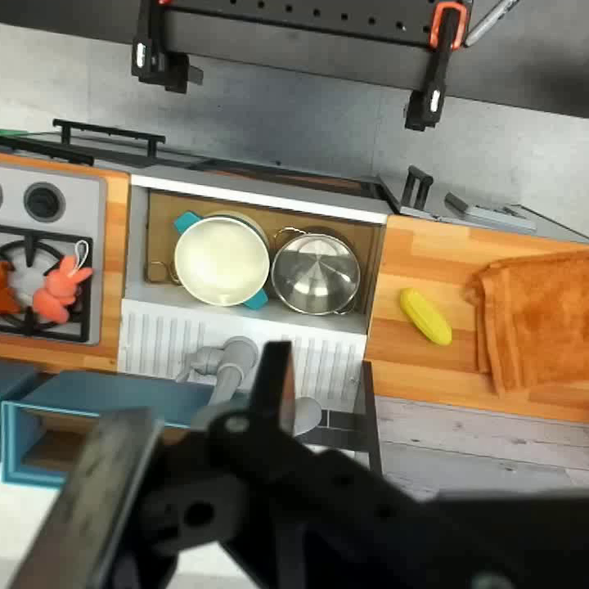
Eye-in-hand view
Q1. Is the breadth of the steel pot located at x=316, y=274 smaller than 2.8 inches?
A1. no

Q2. Estimate the distance between the camera and the steel pot located at x=316, y=274. Use inches. Number only.
A2. 32.8

